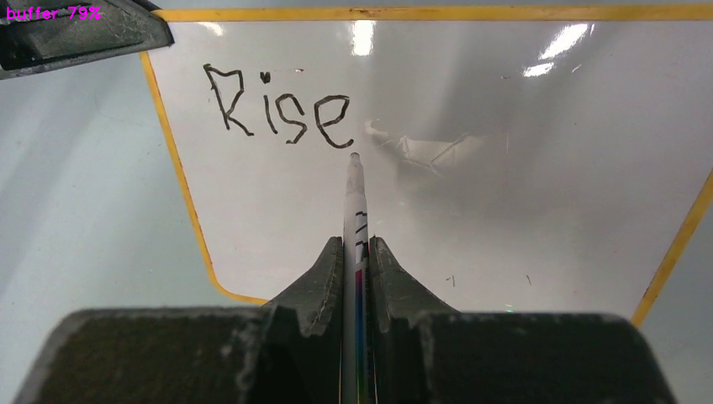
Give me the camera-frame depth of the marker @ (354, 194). 0.156 m
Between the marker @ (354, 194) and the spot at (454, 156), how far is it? 0.071 m
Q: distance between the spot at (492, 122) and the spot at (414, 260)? 0.101 m
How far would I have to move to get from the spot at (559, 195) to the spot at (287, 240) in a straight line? 0.172 m
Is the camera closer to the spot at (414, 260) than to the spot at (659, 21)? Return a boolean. false
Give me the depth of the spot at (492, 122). 0.183 m
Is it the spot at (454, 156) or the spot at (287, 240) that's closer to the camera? the spot at (454, 156)
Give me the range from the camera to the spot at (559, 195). 0.196 m
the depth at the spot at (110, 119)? 0.412 m
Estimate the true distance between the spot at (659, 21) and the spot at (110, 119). 0.488 m
